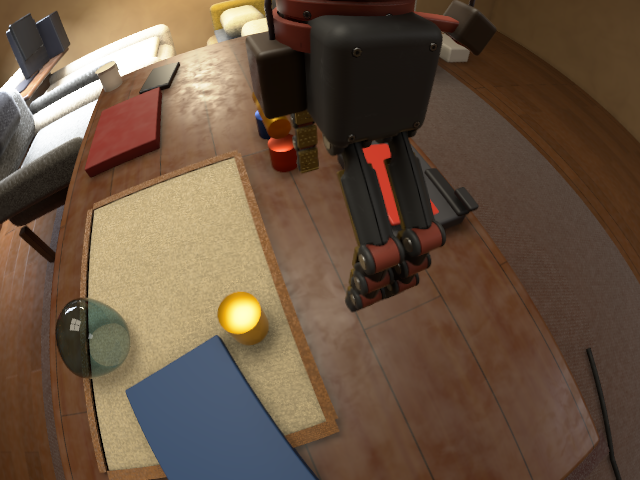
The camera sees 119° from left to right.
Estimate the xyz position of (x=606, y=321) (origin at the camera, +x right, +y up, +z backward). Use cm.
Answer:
(156.1, -44.4, -112.7)

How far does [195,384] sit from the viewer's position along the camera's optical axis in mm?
374

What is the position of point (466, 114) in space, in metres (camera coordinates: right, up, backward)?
(1.118, 0.958, -2.044)

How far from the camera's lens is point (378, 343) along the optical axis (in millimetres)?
432

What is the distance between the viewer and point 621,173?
177.5 centimetres

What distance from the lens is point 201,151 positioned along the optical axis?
675 millimetres

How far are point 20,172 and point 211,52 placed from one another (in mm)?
1009

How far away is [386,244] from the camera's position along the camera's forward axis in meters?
0.145

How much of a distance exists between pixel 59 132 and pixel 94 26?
5.894 feet

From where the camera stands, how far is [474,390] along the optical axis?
382 mm

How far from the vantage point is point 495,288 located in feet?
1.544

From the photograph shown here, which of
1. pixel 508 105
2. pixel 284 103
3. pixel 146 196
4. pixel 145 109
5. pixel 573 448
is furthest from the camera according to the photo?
pixel 508 105

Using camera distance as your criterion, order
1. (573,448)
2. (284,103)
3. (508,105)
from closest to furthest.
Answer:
(284,103), (573,448), (508,105)

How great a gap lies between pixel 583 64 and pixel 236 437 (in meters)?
4.750

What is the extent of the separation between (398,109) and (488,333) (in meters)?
0.438

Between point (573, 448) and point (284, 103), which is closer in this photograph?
point (284, 103)

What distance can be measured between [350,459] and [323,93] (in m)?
0.422

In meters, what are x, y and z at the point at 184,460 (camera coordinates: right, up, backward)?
(-0.182, -0.296, -0.313)

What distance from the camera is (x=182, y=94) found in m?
0.844

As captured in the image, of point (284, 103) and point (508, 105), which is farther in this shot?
point (508, 105)

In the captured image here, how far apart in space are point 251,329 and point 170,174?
1.412 ft

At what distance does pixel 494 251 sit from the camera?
20.10 inches

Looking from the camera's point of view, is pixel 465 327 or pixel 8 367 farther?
pixel 8 367
